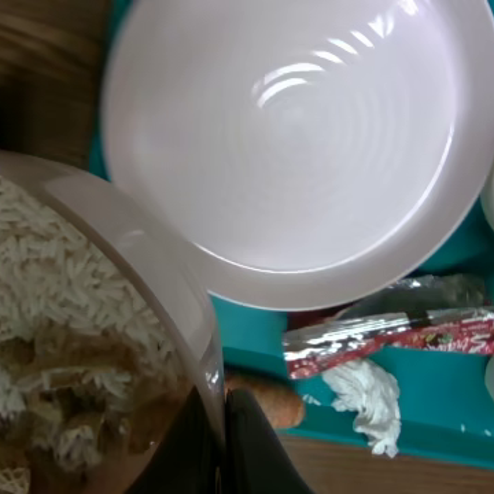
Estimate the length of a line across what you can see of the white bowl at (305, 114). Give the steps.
Real size ≈ 18.8 cm
Opposite edges: (106, 155), (493, 155)
Size in the image = 493 - 106 = 387 px
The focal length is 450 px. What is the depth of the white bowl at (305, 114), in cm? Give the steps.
Depth = focal length * real size / size in the image = 450 * 18.8 / 387 = 21.9 cm
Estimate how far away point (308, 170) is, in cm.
22.7
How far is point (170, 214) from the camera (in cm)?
23.0
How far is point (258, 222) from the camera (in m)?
0.237
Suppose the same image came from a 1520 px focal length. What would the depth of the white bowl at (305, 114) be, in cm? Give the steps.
Depth = focal length * real size / size in the image = 1520 * 18.8 / 387 = 73.8 cm
